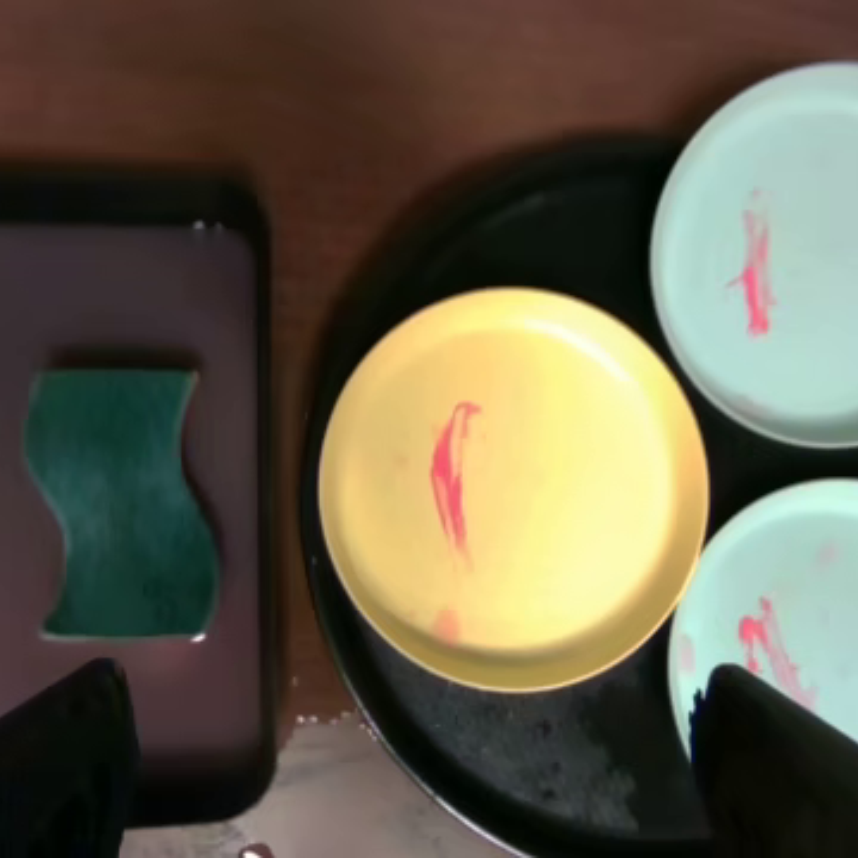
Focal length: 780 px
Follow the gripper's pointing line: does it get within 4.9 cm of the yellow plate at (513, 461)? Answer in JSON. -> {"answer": false}
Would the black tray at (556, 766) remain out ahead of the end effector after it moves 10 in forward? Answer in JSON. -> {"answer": false}
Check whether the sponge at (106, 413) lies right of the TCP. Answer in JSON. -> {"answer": false}
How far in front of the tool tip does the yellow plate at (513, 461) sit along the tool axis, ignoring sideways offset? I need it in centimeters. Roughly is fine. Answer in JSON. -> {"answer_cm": 26}
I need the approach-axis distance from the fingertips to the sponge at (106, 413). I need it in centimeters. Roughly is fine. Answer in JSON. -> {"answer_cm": 23}
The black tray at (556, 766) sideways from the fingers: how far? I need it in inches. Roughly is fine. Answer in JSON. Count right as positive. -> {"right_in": 3}
